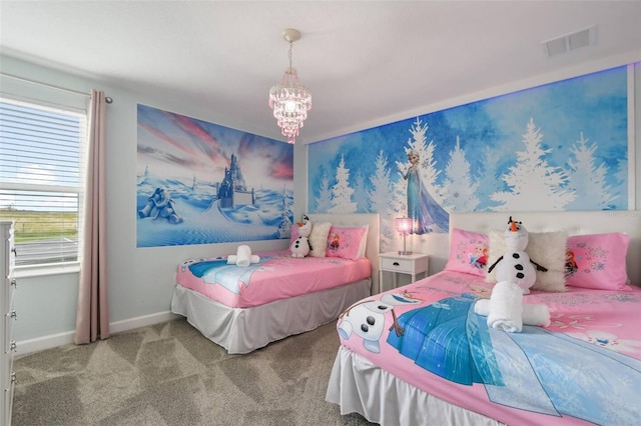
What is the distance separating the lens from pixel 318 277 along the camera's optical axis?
2.86 m

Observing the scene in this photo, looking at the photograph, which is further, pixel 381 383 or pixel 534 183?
pixel 534 183

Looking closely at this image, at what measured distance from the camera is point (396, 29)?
74.8 inches

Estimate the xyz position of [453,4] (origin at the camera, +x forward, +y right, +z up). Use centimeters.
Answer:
(168, 78, 123)

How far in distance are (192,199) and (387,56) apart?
253 cm

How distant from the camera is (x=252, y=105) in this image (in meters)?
3.23

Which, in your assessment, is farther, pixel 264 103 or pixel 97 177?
pixel 264 103

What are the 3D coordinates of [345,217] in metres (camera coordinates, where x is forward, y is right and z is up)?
(3.96, 0.34, -0.06)

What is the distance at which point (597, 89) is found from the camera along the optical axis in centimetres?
230

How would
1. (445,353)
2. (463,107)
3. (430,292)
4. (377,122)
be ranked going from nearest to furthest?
(445,353) → (430,292) → (463,107) → (377,122)

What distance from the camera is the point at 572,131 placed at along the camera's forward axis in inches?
94.5

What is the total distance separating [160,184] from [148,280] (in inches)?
40.3

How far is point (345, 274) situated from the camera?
3135mm

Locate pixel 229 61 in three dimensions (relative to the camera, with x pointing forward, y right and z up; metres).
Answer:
(2.31, -0.74, 1.23)

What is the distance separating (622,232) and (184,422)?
3256mm

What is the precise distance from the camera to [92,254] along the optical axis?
254cm

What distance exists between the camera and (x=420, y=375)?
4.23 ft

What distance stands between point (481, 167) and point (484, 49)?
114cm

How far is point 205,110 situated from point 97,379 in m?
2.78

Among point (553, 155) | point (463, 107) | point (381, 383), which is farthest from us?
point (463, 107)

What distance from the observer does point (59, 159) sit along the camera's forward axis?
8.31 feet

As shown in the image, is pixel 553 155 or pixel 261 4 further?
pixel 553 155

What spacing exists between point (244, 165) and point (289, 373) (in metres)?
2.63
